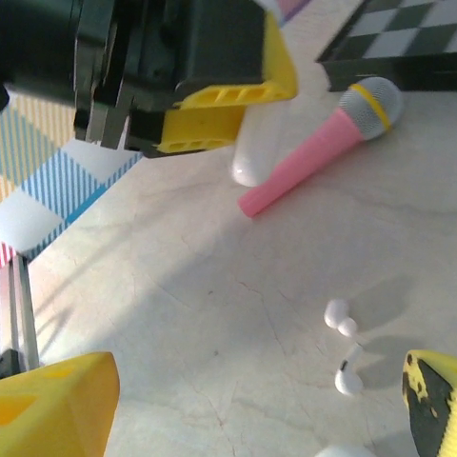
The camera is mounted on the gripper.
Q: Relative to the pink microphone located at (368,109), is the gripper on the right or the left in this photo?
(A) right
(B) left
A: B
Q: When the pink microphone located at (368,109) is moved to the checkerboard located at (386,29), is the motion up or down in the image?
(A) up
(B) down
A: A
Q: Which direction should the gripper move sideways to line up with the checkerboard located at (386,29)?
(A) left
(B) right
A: B
